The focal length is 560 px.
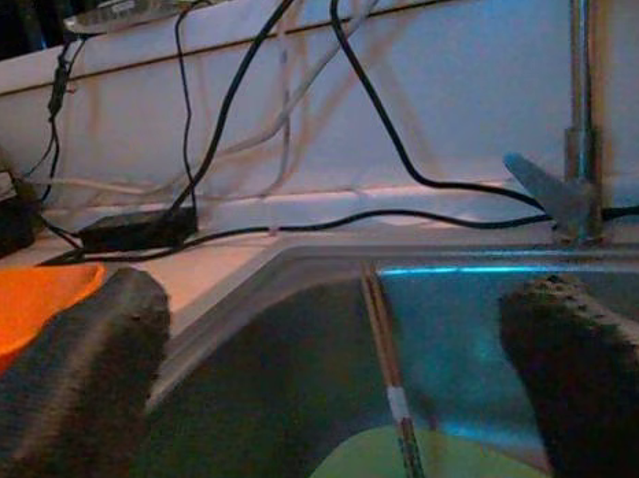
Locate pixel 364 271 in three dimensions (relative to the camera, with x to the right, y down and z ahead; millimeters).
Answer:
(39, 29, 484)

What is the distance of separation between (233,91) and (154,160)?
19.9 centimetres

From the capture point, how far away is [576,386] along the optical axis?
0.265ft

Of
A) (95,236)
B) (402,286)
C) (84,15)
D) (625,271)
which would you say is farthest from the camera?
(95,236)

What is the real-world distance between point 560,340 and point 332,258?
43.2 centimetres

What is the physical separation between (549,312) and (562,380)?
11mm

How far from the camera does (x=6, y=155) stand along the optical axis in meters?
0.77

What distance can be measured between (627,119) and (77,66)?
1.866ft

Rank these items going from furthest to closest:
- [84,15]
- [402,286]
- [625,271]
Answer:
[84,15] > [402,286] > [625,271]

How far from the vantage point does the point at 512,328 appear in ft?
0.33

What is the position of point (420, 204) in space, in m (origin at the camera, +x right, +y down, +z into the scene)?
(0.098, -0.033, 0.541)

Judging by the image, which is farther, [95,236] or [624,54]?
[95,236]

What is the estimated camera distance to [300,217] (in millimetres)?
599

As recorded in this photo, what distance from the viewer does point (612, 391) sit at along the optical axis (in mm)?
73

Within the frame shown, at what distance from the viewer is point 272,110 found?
21.93 inches

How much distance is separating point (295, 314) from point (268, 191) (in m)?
0.20

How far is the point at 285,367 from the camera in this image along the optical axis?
1.505 ft

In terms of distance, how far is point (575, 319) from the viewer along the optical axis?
0.08 m

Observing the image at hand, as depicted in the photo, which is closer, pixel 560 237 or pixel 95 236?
pixel 560 237

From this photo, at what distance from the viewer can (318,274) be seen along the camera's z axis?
0.49 metres

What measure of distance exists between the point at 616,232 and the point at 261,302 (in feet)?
0.97

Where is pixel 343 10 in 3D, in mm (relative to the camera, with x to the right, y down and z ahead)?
(20, -199, 485)
